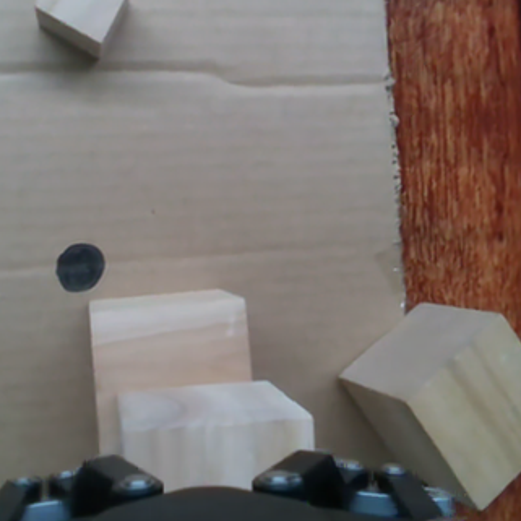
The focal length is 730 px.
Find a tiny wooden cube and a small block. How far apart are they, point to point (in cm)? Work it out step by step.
Tiny wooden cube: at (448, 388), depth ≈ 30.3 cm
Small block: at (210, 434), depth ≈ 22.4 cm
Gap across the image ≈ 9.7 cm
Depth gap = 30.3 − 22.4 = 7.9 cm
Straight-line distance = √(gap across the image² + depth gap²) = √(9.7² + 7.9²) = 12.5 cm
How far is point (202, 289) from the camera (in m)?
0.344
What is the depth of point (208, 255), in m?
0.343
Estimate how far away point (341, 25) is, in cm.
35.4
